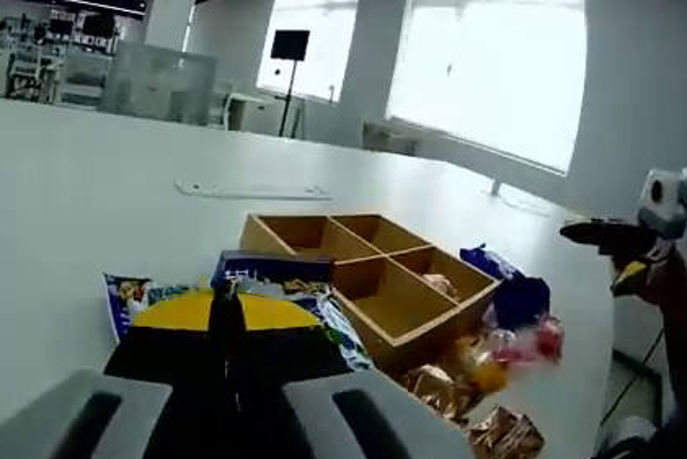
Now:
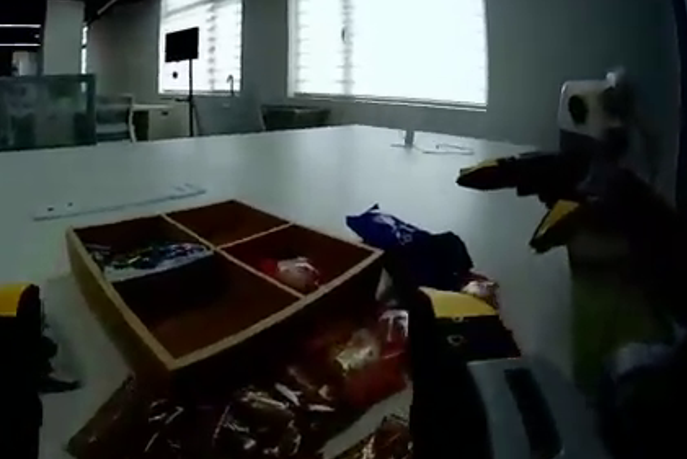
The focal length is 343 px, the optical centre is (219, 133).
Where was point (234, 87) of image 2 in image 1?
[333, 97]
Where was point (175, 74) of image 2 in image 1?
[277, 71]
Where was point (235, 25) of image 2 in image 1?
[346, 36]
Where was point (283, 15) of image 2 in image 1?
[394, 37]
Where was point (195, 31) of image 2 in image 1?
[305, 34]
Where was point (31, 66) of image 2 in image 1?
[134, 33]
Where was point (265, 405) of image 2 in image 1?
[440, 380]
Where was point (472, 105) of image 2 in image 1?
[551, 167]
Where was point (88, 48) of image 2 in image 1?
[193, 27]
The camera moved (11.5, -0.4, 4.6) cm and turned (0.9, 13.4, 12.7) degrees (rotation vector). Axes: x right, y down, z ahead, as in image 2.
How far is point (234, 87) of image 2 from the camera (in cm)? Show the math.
Match in image 1: (333, 97)
Lens distortion: small
Corrected for the turn = (333, 97) rotated by (-0.9, -13.4, -12.7) degrees = (240, 89)
Parallax in x = 240 − 234 = 6 px, too small to triangulate
Estimated depth ≈ 365.3 cm
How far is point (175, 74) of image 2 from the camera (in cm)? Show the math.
Match in image 1: (277, 71)
Lens distortion: small
Corrected for the turn = (277, 71) rotated by (-0.9, -13.4, -12.7) degrees = (183, 75)
Parallax in x = 183 − 175 = 8 px, too small to triangulate
Estimated depth ≈ 437.3 cm
